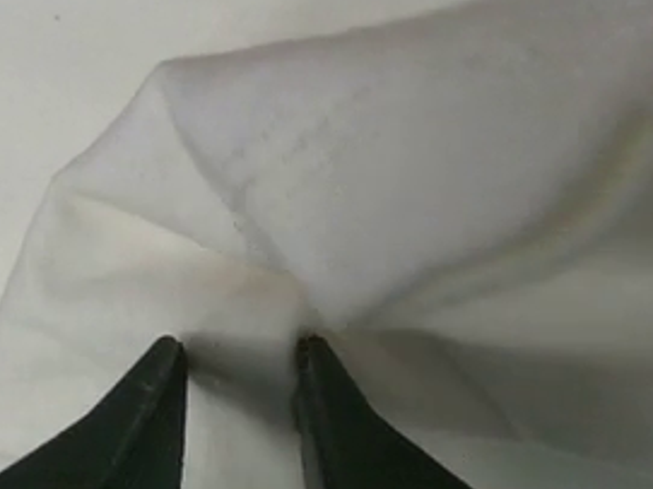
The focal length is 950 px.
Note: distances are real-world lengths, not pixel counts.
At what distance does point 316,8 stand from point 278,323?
0.054 meters

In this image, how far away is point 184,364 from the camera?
0.156 m

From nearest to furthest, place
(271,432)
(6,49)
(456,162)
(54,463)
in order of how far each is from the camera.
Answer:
(54,463), (456,162), (271,432), (6,49)

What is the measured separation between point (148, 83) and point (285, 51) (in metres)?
0.028

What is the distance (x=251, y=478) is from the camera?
177 millimetres

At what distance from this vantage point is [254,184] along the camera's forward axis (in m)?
0.151

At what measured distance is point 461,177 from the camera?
13.5cm

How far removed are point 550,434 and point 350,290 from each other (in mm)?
37

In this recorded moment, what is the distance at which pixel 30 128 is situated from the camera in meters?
0.209

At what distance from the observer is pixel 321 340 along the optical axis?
147mm

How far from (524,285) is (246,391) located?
5.4 centimetres

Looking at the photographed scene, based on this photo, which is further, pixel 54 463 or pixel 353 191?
pixel 353 191

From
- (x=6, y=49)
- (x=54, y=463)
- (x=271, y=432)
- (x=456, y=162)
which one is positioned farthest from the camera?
(x=6, y=49)

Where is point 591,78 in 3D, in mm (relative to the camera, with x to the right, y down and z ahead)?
(34, -22, 124)

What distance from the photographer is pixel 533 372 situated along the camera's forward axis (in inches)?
5.56

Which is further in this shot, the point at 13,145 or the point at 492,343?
the point at 13,145

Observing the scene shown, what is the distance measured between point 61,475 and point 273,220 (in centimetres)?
6.8

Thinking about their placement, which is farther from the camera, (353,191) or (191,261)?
(191,261)

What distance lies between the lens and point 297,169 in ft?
0.484

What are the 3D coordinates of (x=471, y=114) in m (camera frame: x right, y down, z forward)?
(0.020, -0.018, 0.133)

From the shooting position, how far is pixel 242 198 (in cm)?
15.3

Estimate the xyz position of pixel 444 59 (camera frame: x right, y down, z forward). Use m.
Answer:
(0.017, -0.026, 0.136)
